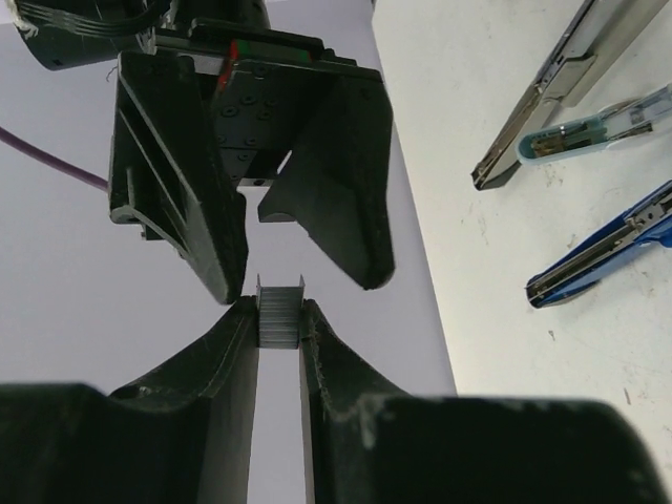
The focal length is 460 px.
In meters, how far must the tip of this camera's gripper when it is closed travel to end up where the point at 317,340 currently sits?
0.047

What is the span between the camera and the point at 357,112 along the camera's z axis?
165mm

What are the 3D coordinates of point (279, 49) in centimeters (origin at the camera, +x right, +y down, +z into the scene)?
(-2.1, -7.3, 16.4)

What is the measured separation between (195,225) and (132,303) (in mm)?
621

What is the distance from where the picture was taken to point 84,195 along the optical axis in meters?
0.726

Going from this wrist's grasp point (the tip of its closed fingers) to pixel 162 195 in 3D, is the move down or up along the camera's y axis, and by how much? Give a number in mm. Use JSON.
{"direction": "up", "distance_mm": 41}

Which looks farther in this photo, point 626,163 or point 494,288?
point 494,288

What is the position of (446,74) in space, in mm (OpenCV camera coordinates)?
(141, -230, 602)

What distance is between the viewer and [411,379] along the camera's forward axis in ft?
2.335

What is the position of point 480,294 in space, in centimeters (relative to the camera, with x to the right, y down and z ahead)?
(18.1, 5.4, 59.1)

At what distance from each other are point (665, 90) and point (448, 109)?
1.137ft

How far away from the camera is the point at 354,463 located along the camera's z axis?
36 mm

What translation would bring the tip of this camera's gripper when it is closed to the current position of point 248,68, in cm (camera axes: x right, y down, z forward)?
(-1.2, -8.2, 0.8)

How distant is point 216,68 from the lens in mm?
160

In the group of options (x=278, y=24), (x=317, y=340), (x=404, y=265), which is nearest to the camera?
(x=317, y=340)

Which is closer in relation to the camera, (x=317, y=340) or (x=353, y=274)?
(x=317, y=340)

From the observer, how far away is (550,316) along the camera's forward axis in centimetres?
45.0

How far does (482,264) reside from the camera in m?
0.577

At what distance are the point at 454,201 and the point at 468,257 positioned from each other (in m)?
0.080

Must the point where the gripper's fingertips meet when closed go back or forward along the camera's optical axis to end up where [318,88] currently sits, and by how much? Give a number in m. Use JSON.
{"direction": "forward", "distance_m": 0.026}

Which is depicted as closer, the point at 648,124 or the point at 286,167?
the point at 286,167

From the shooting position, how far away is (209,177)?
12.9cm

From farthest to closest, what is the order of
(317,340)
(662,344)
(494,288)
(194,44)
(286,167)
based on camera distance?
(494,288) → (662,344) → (286,167) → (194,44) → (317,340)

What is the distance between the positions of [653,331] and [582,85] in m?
0.188

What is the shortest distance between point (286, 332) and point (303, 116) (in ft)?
0.315

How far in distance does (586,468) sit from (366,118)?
149 mm

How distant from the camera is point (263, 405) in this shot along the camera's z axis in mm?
665
